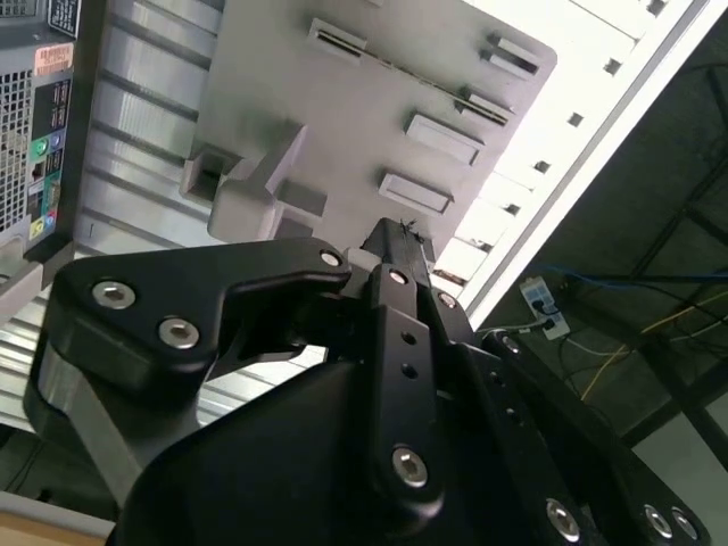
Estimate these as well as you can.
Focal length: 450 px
The Euclidean distance from the ram at (415, 77) to pixel (273, 179) measures 13.1 centimeters.
The tray at (342, 126) lies at a distance from pixel (372, 94) of about 3.1 centimeters.
Measured in 3D, the distance from pixel (438, 33) to pixel (469, 43) is 2.2 centimeters.
Looking through the camera, pixel (273, 179) is about 25.7 centimeters away.
Seen from the camera, pixel (634, 415) lies at a depth of 163.0 centimeters.
